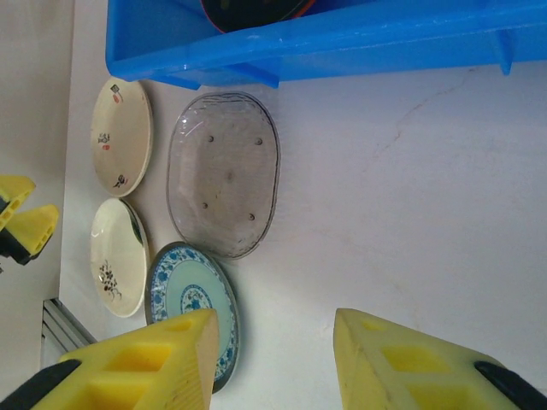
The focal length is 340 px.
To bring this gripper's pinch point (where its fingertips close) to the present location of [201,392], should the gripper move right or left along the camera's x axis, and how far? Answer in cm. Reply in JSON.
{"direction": "left", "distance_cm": 1.7}

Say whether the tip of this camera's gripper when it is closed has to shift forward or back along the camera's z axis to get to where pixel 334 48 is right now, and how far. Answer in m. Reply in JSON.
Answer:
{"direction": "forward", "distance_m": 0.048}

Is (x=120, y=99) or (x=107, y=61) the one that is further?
(x=120, y=99)

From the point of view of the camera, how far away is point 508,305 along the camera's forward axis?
179mm

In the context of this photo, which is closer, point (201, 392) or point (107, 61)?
point (201, 392)

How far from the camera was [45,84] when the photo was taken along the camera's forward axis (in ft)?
1.889

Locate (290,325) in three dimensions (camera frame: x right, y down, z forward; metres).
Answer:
(0.015, 0.098, 0.273)

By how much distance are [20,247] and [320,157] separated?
37.4 centimetres

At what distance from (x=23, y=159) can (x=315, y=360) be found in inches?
23.45

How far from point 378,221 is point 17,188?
33.5 cm

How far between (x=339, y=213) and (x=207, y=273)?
6.09 inches

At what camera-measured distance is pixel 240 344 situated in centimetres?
30.9

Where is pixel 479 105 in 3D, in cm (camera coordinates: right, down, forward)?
(11.5, -5.6, 18.5)

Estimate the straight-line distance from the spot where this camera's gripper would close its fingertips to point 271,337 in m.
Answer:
0.208

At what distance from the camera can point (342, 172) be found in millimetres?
240

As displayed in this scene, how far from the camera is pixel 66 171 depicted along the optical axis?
0.566 m

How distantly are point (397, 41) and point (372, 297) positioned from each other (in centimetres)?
16.3

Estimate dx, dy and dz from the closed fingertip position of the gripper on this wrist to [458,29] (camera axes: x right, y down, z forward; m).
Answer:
(0.061, -0.092, 0.017)

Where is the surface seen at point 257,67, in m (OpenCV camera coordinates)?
(-0.010, -0.092, 0.224)

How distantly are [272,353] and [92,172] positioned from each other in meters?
0.384

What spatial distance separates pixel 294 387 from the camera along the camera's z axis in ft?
0.893

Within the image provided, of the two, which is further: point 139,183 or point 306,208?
point 139,183

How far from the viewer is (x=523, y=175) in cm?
17.4

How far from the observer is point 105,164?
1.485 ft

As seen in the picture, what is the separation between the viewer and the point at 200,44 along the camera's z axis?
0.606ft

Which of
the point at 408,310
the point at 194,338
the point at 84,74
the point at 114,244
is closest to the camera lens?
the point at 194,338

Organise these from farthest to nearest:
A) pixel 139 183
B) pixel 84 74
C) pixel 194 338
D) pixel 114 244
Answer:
pixel 84 74, pixel 114 244, pixel 139 183, pixel 194 338
